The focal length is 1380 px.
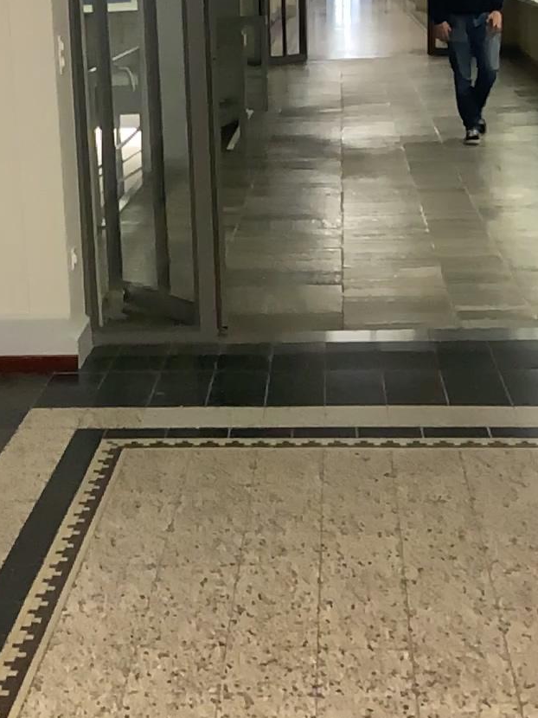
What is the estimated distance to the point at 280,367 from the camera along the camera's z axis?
493 cm

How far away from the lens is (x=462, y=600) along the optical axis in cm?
328

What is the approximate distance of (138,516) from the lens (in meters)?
3.78

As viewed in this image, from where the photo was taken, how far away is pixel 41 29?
4794 millimetres

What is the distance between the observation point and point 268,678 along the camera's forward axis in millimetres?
2968

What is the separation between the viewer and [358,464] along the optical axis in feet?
13.5

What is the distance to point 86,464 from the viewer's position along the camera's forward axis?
13.6 ft

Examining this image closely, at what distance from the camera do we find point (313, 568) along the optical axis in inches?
136
